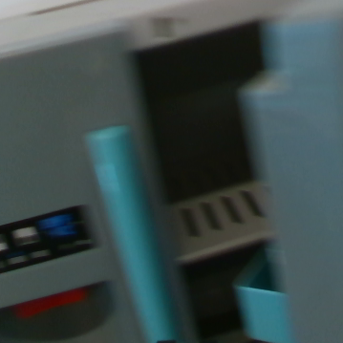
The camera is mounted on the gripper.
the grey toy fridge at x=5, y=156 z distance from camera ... 280 mm
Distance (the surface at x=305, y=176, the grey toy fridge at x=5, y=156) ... 141 mm
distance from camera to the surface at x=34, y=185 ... 288 mm
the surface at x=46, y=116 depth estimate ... 278 mm
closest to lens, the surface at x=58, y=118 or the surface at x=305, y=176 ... the surface at x=305, y=176
